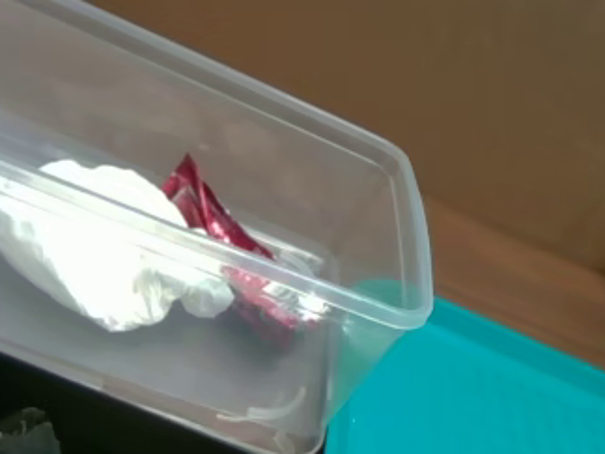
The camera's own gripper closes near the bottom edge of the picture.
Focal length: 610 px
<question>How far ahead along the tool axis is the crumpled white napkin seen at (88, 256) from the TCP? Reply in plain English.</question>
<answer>Along where the gripper points, the separation between its tips and the crumpled white napkin seen at (88, 256) is 17.9 centimetres.</answer>
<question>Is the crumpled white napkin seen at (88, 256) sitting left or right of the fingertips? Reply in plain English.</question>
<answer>The lateral correction needed for the crumpled white napkin seen at (88, 256) is to the left.</answer>
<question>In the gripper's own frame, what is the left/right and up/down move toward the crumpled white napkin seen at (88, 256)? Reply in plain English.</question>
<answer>To line the gripper up with the crumpled white napkin seen at (88, 256) in its own frame, it should move 12.3 centimetres left and 6.4 centimetres down.</answer>
